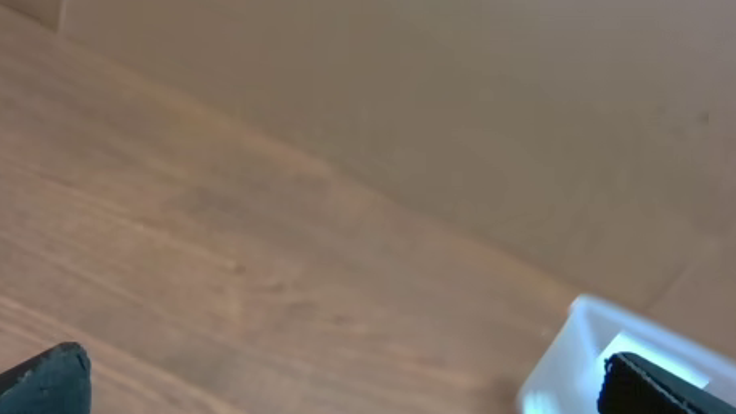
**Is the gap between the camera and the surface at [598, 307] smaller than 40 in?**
yes

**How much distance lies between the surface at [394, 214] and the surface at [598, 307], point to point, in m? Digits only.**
0.263

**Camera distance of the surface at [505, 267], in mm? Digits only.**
619

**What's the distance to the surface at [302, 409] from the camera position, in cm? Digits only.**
33.1

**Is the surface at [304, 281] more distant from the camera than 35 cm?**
yes

